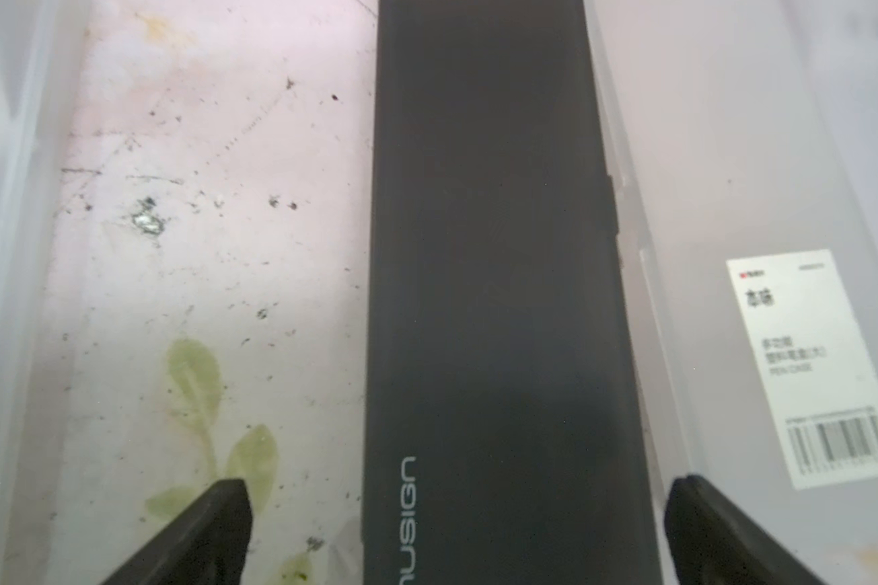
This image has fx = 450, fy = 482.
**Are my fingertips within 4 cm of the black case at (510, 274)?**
no

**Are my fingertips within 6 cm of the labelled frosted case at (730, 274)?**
no

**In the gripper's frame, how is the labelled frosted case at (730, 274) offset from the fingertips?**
right: 7.7 cm / up: 2.3 cm / forward: 5.0 cm

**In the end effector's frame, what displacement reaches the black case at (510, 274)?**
right: 1.4 cm / up: 2.6 cm / forward: 4.4 cm

